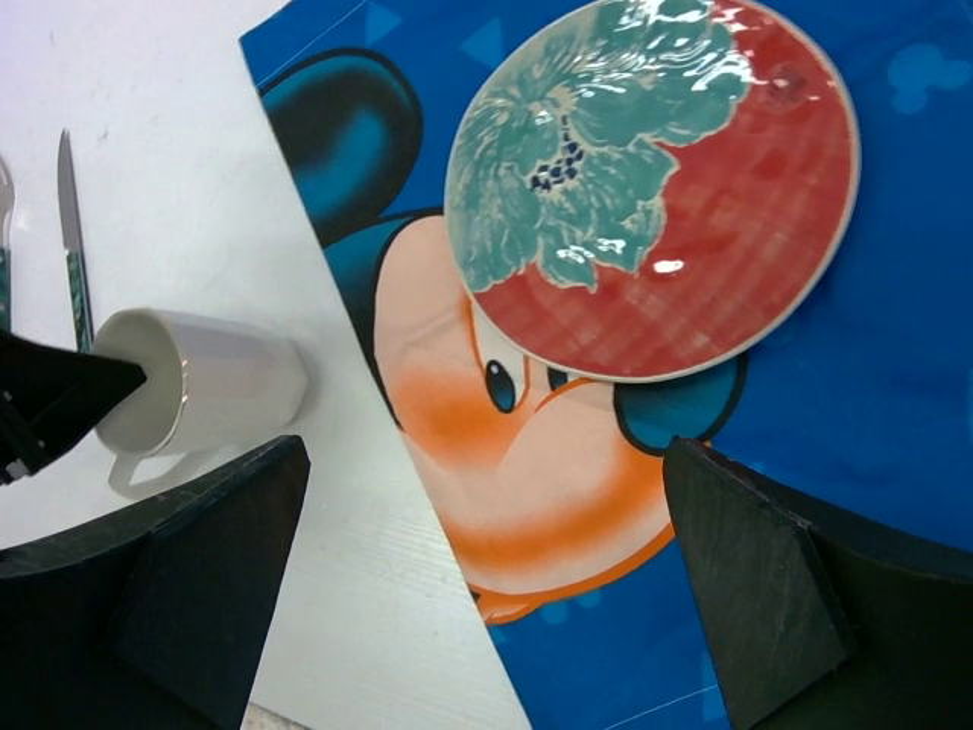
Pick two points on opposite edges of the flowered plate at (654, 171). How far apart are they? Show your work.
True size ≈ 21.3 cm
Edge pixels: (446, 190), (855, 190)
Apparent size = 855 - 446 = 409 px
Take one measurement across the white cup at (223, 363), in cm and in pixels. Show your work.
True size ≈ 10.7 cm
Edge pixels: (117, 406), (285, 338)
Apparent size = √((285 - 117)² + (406 - 338)²) = 181 px
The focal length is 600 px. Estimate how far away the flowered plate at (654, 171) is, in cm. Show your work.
Depth = focal length × true size / apparent size = 600 × 21.3 / 409 = 31.2 cm
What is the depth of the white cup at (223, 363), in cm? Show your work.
Depth = focal length × true size / apparent size = 600 × 10.7 / 181 = 35.5 cm
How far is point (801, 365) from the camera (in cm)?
30.3
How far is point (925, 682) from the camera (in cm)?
6.1
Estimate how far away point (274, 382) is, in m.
0.378
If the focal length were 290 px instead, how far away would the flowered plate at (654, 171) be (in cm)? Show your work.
Depth = focal length × true size / apparent size = 290 × 21.3 / 409 = 15.1 cm
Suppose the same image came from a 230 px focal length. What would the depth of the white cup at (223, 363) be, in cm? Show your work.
Depth = focal length × true size / apparent size = 230 × 10.7 / 181 = 13.6 cm
